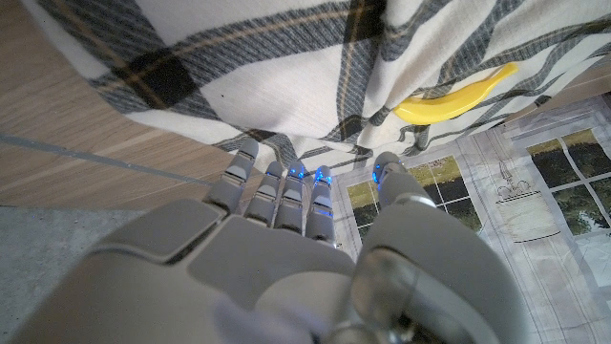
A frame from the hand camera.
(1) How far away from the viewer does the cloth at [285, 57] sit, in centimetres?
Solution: Approximately 18.0 cm.
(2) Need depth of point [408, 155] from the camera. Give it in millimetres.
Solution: Estimated at 663 mm.
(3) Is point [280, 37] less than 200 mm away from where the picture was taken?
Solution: Yes.
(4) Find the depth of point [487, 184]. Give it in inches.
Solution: About 24.7 in.
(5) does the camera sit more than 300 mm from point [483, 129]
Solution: Yes.
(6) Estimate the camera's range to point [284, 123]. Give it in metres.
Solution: Estimated at 0.244 m.
